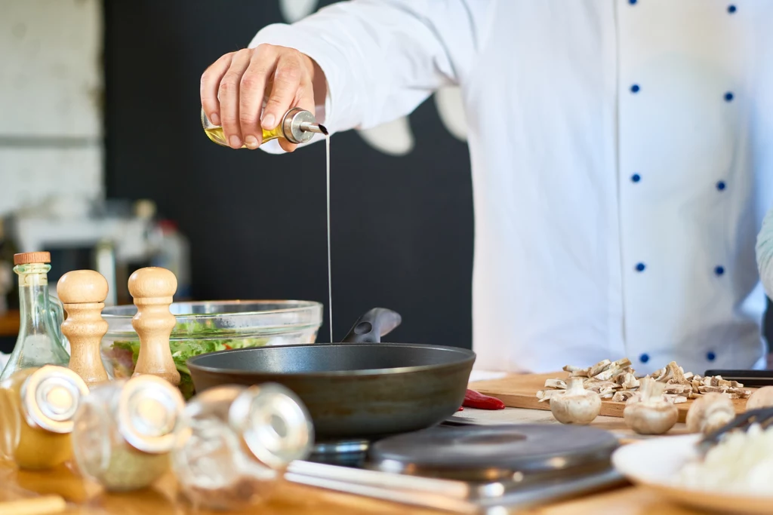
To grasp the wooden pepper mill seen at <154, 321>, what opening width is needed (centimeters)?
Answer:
4.2 cm
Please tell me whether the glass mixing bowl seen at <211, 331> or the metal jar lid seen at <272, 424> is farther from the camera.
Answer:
the glass mixing bowl
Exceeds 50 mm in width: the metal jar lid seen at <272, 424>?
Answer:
yes
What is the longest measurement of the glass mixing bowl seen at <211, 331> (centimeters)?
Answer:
23.2 cm
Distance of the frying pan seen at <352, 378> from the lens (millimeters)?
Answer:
1073 mm
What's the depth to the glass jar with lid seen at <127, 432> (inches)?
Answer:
41.1 in
